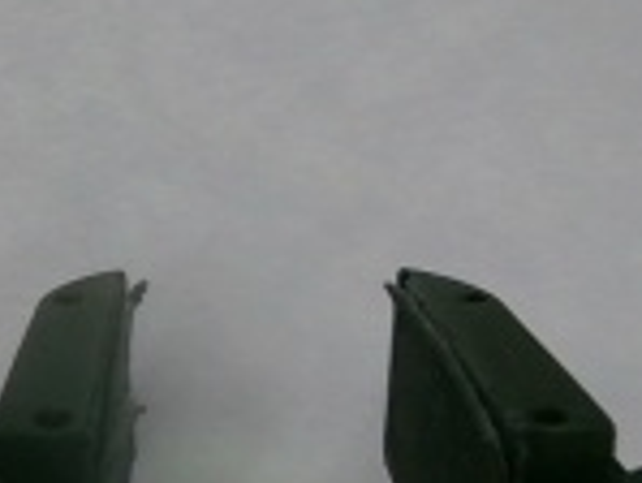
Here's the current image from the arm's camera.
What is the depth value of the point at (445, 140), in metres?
Around 0.197 m.

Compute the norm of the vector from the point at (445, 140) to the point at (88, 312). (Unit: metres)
Around 0.120 m.

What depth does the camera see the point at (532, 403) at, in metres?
Around 0.079 m.

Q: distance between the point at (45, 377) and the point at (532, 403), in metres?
Around 0.041 m.

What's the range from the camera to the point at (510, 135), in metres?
Around 0.206 m.

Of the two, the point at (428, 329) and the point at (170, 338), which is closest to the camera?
The point at (428, 329).

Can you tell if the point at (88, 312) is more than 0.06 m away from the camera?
Yep.

